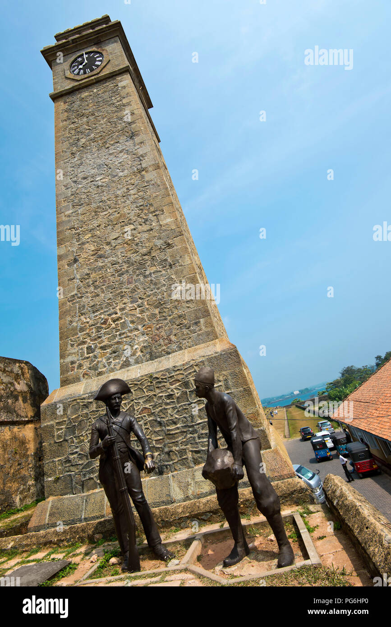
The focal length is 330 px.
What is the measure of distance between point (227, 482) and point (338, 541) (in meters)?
1.41

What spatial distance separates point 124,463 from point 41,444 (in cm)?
437

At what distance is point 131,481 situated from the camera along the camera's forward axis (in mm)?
3969

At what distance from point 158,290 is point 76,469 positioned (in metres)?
3.58

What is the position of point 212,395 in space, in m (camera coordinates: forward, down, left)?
(3.59, 0.89, -0.18)

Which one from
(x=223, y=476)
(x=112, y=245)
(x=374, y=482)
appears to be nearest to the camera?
(x=223, y=476)

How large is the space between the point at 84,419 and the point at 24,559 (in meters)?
2.13

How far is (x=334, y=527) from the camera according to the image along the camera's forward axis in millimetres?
3797

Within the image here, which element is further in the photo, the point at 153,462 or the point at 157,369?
the point at 157,369

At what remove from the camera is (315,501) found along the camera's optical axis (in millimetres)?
4535

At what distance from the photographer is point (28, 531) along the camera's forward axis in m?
5.52

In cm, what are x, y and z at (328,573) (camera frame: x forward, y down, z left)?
(284, 222, -113)

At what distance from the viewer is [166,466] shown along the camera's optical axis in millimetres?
5508

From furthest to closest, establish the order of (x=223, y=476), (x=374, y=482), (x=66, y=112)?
(x=374, y=482), (x=66, y=112), (x=223, y=476)

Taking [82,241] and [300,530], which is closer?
[300,530]

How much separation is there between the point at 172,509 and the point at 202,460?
32.8 inches

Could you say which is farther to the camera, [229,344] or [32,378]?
[32,378]

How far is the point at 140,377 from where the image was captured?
607 cm

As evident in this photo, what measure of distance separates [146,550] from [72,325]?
4.42 meters

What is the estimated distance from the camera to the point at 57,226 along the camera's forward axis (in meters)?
8.14

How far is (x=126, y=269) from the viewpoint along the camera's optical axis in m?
7.20

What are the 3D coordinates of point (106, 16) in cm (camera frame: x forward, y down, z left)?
(1038, -925, 278)

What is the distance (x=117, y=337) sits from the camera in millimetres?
6730
